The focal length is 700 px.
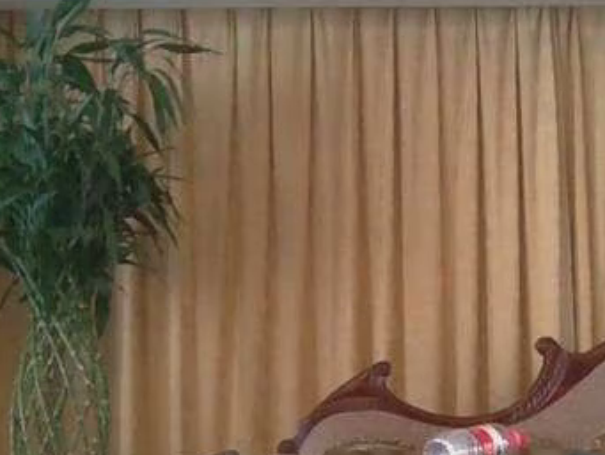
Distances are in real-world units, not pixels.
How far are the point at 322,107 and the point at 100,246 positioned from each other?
3.786 feet

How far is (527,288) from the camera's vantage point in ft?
9.044

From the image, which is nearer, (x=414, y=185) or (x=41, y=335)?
(x=41, y=335)

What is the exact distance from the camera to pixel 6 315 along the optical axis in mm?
2967

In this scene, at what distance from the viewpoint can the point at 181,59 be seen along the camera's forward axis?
9.936 feet

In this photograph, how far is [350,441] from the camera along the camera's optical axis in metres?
2.023

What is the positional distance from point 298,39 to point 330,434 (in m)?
1.670

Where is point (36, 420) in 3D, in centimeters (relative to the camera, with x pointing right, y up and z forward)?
(-86.2, -62.8, 230.0)

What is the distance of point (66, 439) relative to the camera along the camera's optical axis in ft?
7.690

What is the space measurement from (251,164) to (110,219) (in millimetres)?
869

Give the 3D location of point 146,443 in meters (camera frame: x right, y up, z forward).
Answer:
(-0.633, -0.877, 2.831)

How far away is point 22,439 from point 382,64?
196.1 centimetres

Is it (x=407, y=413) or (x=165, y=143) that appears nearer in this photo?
(x=407, y=413)

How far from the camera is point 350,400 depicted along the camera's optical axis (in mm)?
2260

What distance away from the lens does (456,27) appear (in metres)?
2.971

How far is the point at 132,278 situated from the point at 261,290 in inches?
20.99

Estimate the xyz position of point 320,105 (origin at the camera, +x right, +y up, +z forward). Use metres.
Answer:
(0.081, 0.502, 2.982)

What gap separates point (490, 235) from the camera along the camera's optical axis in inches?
110.44

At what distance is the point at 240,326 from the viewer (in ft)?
9.496

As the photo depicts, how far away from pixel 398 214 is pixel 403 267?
223 mm

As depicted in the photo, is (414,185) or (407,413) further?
(414,185)
